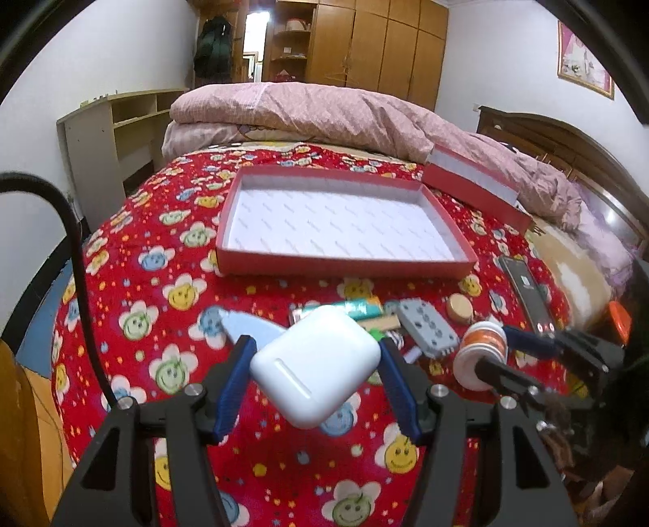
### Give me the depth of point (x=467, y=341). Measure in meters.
0.152 meters

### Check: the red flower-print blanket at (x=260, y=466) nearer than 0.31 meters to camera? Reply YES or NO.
YES

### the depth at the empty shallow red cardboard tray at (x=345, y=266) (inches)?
8.7 inches

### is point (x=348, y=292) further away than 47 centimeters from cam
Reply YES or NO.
NO

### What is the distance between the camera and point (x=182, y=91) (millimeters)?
1343 millimeters

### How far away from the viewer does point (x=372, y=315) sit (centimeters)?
20.4 centimeters

